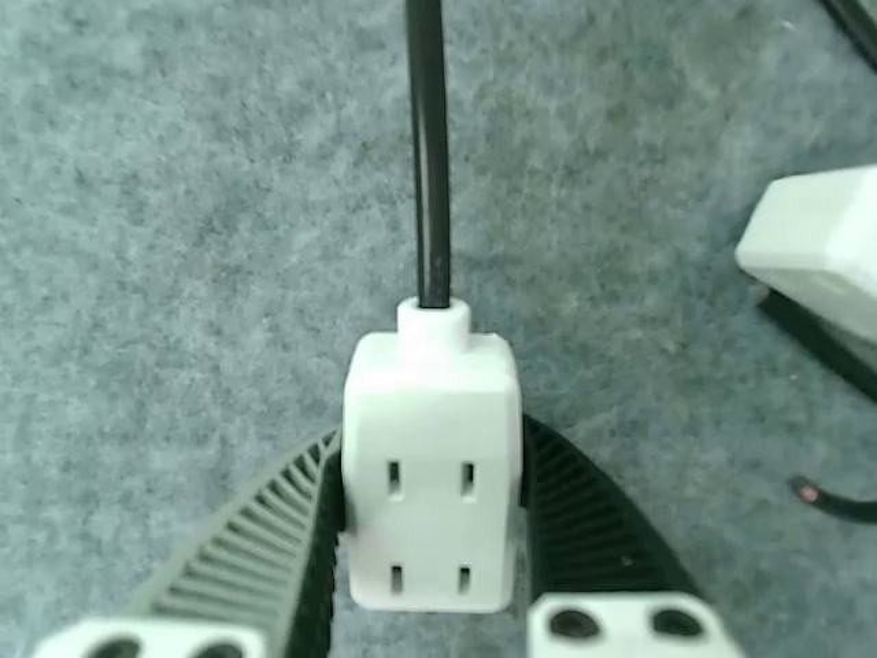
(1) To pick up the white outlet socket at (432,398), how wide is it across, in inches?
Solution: 1.2
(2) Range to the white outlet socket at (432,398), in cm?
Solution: 9.9
